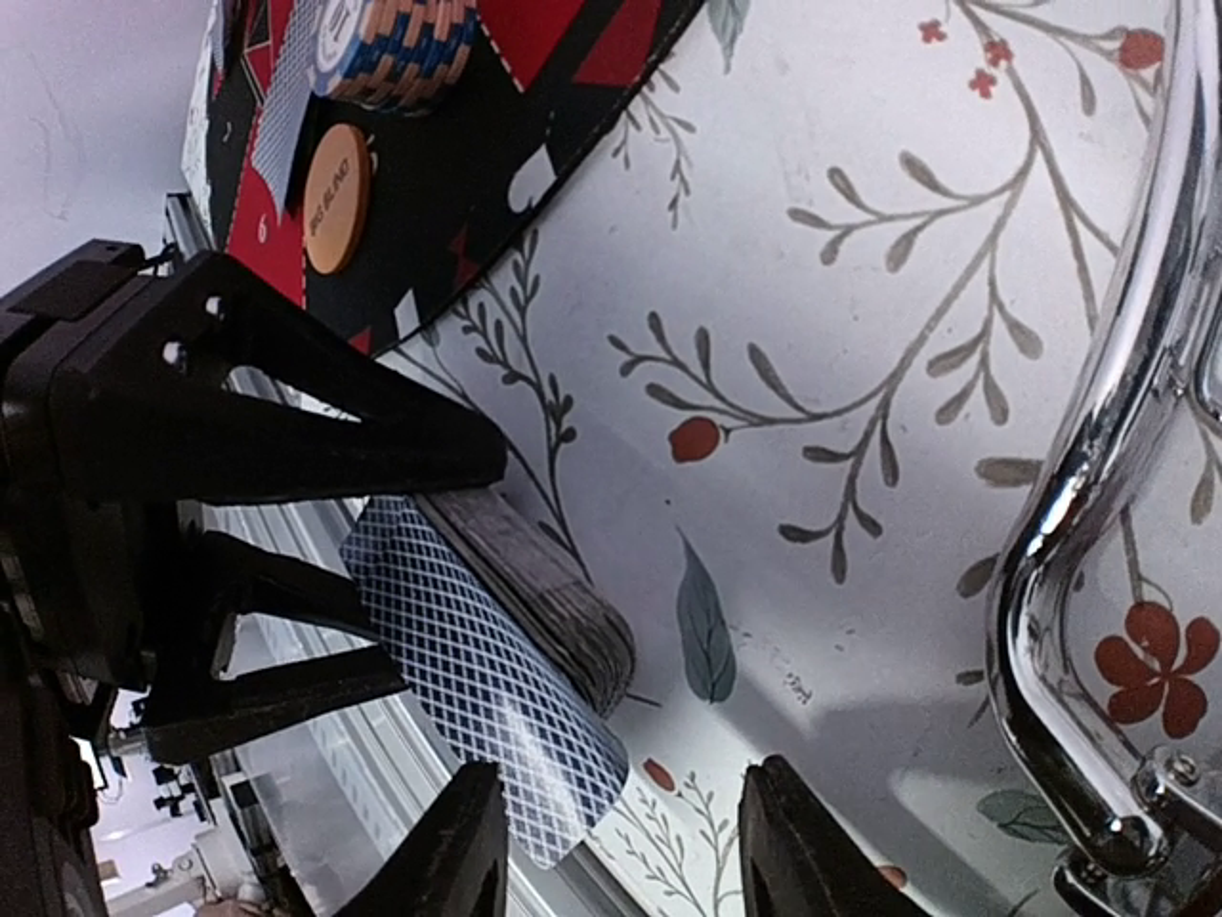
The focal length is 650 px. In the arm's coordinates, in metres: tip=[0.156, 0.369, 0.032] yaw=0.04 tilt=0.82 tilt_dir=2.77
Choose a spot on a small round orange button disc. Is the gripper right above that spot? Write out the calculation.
Small round orange button disc: at (340, 170)
Spot straight below the gripper: (715, 727)
Offset right in the picture ≈ -0.128 m
Offset up in the picture ≈ 0.128 m
Picture right, in the arm's axes = (cos(yaw), sin(yaw)) = (cos(0.04), sin(0.04)) = (0.999, 0.040)
Picture up, in the arm's axes = (-sin(yaw), cos(yaw)) = (-0.040, 0.999)
Move = offset right · picture right + offset up · picture up = -0.128 · (0.999, 0.040) + 0.128 · (-0.040, 0.999) = (-0.133, 0.123) m
Target = tip + move = (0.156, 0.369) + (-0.133, 0.123) = (0.023, 0.492) m
Distance to move = √((-0.133)² + 0.123²) = 0.181 m
Lined up (within 0.02 m)? 0.181 ≥ 0.02, so no
